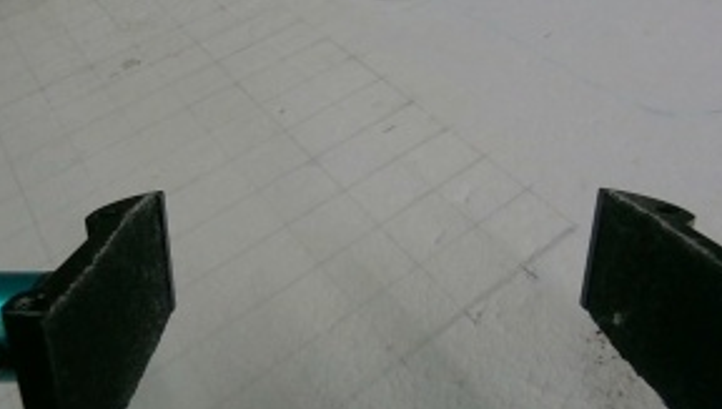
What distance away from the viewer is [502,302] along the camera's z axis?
16.1 cm

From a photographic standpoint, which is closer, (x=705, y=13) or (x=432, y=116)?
(x=432, y=116)

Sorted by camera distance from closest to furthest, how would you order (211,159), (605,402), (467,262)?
(605,402) → (467,262) → (211,159)

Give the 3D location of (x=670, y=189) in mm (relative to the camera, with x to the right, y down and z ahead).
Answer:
(100, -5, 184)

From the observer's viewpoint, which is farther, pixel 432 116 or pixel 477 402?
pixel 432 116

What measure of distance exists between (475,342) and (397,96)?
106 mm

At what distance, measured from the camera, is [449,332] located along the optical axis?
0.512 feet

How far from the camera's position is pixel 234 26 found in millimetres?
259

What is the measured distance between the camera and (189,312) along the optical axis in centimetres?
16.3

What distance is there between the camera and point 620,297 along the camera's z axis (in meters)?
0.092

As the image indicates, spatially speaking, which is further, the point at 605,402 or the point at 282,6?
the point at 282,6

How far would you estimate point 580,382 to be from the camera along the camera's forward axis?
0.146 m

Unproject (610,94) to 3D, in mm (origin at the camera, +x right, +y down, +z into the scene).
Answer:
(94, -42, 214)

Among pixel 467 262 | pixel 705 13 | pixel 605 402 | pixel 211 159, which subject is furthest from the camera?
pixel 705 13

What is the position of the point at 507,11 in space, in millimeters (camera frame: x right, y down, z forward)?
(66, -88, 253)

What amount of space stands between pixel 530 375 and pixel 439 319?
27mm

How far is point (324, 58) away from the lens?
0.238 m

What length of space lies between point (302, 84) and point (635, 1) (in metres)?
0.155

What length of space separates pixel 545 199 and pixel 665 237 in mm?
104

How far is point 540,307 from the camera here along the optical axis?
16.0cm

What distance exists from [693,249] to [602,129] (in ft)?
0.447

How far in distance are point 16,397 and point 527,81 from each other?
0.208 metres

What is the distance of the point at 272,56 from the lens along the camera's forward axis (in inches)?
9.52
